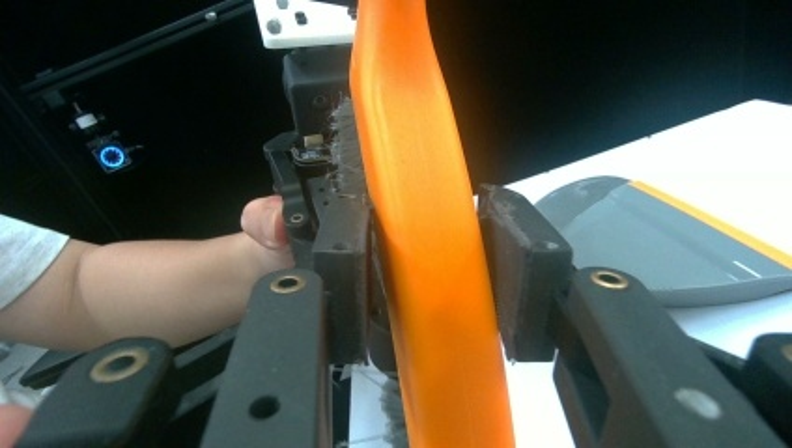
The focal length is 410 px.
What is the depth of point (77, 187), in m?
1.00
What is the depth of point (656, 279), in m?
0.29
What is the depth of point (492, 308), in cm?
9.1
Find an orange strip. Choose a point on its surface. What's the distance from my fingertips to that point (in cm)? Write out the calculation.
Where the fingertips would meet: pixel (427, 255), depth ≈ 11.2 cm
Orange strip: pixel (447, 340), depth ≈ 8.9 cm
Forward = object depth - fingertip depth = 8.9 - 11.2 = -2.3 cm
Right of the fingertips ≈ 0.3 cm
Down from the fingertips ≈ 1.7 cm
Distance = sqrt(forward^2 + right^2 + down^2) = sqrt((-2.3)^2 + 0.3^2 + 1.7^2) = 2.9 cm
